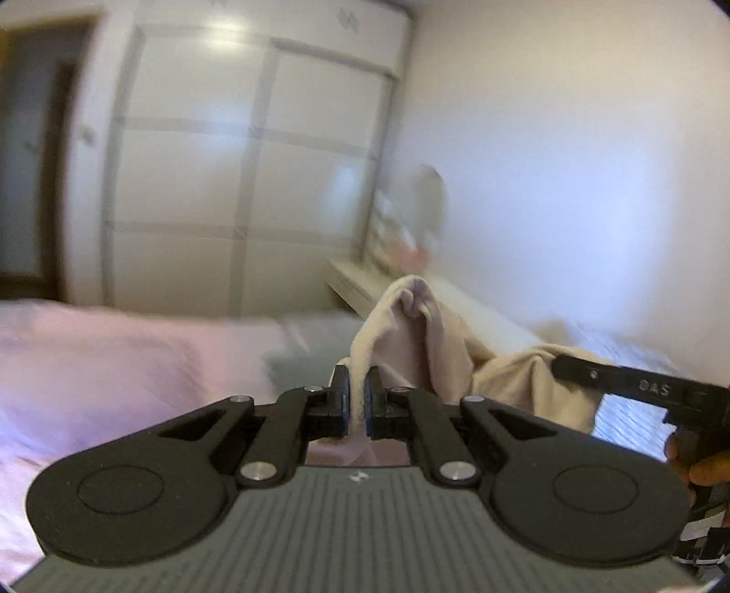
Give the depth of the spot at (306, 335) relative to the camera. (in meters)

Approximately 1.278 meters.

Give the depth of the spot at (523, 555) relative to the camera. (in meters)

Approximately 0.038 meters.

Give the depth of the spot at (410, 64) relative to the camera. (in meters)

Approximately 1.818 meters.

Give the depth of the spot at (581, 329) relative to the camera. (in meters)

Approximately 1.057 meters.

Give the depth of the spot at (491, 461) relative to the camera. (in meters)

Approximately 0.071 meters.

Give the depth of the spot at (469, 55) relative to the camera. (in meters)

Approximately 1.453 meters.

